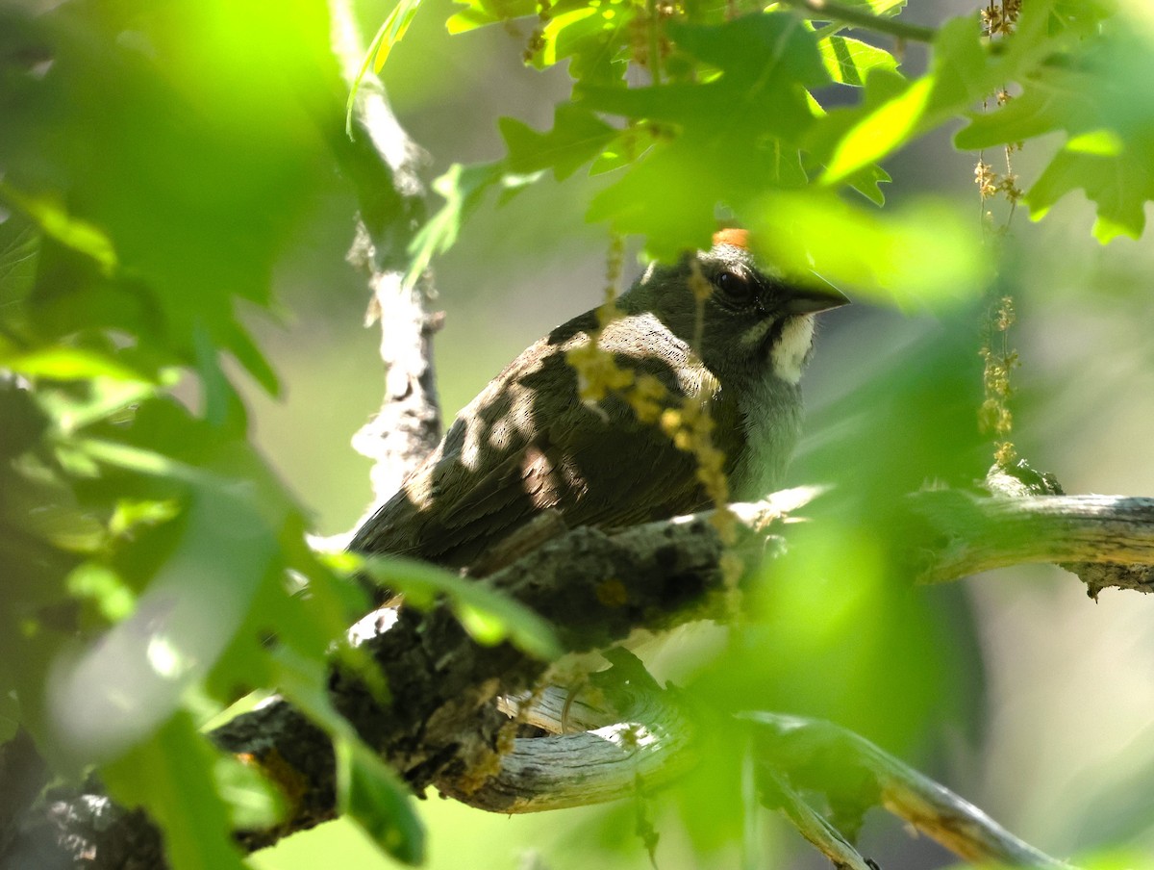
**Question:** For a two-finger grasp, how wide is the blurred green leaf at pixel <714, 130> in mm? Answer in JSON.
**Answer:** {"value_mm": 56}

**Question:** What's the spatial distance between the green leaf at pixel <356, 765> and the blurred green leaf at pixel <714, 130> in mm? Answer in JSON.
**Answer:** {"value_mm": 165}

